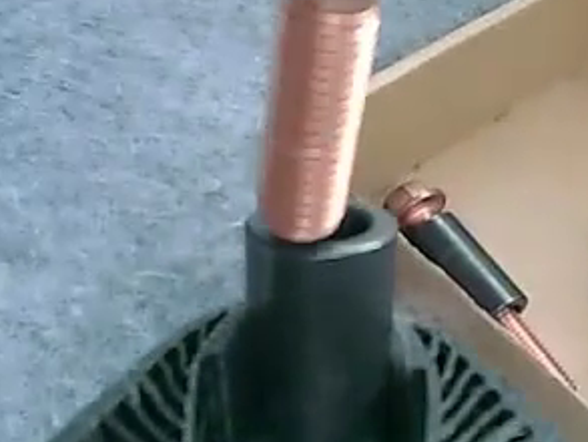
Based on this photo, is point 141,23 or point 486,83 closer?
point 486,83

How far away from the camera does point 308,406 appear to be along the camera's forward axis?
108mm

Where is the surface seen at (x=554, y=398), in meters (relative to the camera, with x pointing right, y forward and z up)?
(0.057, 0.195, -0.039)

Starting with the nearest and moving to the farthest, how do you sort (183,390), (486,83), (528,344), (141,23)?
1. (183,390)
2. (528,344)
3. (486,83)
4. (141,23)

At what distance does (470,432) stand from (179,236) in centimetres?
18.0

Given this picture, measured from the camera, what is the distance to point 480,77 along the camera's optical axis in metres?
0.281

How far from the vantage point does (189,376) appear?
0.109 metres

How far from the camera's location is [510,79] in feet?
0.976

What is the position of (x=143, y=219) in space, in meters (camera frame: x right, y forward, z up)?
(-0.044, 0.273, 0.000)

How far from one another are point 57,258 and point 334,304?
175mm

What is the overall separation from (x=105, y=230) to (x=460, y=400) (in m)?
0.182

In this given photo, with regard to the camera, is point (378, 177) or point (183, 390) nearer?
point (183, 390)

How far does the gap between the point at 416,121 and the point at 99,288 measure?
10.3 centimetres

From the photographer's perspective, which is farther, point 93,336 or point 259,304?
point 93,336

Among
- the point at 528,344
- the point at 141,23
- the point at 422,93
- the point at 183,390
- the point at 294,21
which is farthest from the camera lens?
the point at 141,23

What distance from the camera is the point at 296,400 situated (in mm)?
108

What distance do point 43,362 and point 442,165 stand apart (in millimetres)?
135

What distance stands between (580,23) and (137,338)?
0.182 m

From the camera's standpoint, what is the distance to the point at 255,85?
12.32 inches

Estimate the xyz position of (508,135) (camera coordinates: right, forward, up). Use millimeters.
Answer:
(73, 304, 29)

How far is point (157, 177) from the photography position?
28.3 centimetres

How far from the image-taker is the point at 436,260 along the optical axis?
252mm

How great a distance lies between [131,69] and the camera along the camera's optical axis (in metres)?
0.312
